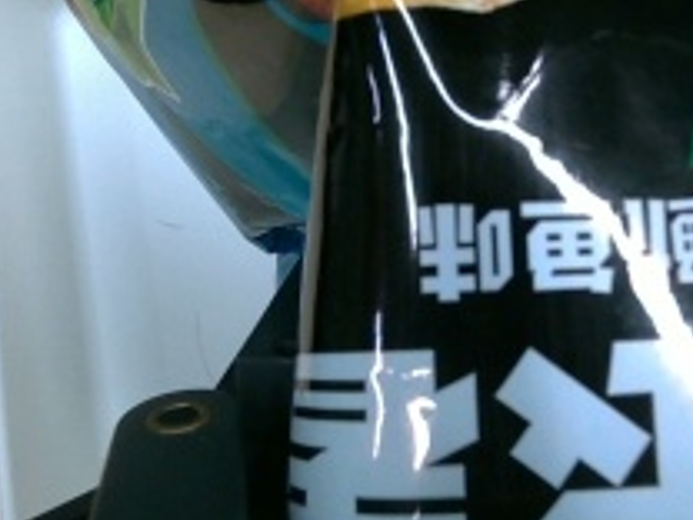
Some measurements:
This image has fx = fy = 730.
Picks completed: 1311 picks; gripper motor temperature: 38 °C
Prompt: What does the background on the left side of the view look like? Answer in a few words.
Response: A plain, pale whitish surface

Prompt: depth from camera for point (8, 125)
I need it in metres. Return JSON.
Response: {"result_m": 0.225}

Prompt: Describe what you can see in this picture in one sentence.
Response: A close-up shows a shiny black package with large white upside-down characters, next to part of a blue and green package and a dark piece with a round metal-rimmed hole, against a pale background.

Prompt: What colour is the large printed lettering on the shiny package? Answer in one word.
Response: White

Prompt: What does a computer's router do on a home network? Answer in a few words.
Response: Directs data between devices and the internet

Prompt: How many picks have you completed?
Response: 1311 picks

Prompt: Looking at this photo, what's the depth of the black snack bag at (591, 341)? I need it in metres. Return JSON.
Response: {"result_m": 0.058}

